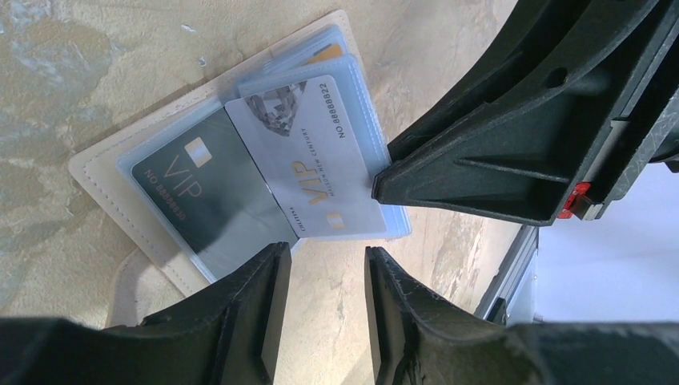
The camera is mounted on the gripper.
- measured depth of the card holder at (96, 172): 12.7 centimetres
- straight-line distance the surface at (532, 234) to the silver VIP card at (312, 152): 62.9 centimetres
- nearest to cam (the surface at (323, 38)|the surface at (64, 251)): the surface at (64, 251)
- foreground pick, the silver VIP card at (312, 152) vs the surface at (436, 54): the silver VIP card at (312, 152)
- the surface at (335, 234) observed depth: 19.0 centimetres
